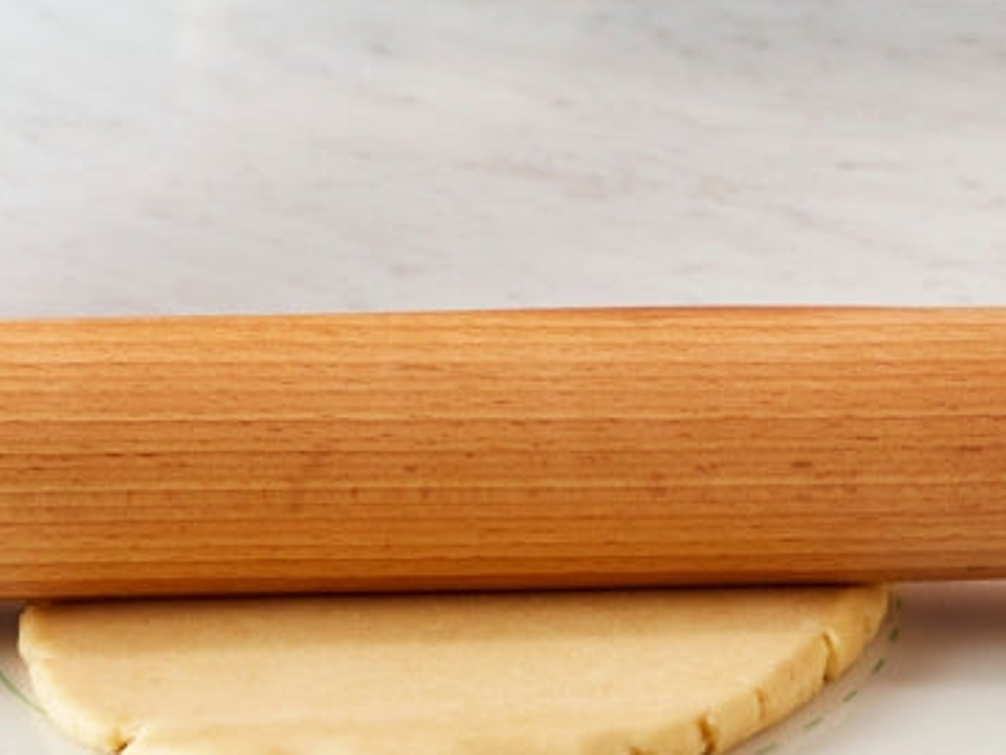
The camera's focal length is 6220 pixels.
Looking at this photo, what's the depth of the pale dough disc in m?
=> 1.22 metres.
Estimate how far from the lens pixel (371, 626) is. (in m)
=> 1.25 metres.
Which has more distance from the camera: pixel (540, 181) or pixel (473, 690)?
=> Pixel (540, 181).
Find the real distance, not the image one, between pixel (545, 222) and the pale dough disc seen at (432, 690). (in m)
=> 0.22 metres.
How far do you reckon pixel (540, 181) is from pixel (473, 690) in m?
=> 0.24 metres.
What distance is pixel (545, 222) from the camera at in m?
=> 1.42 metres.
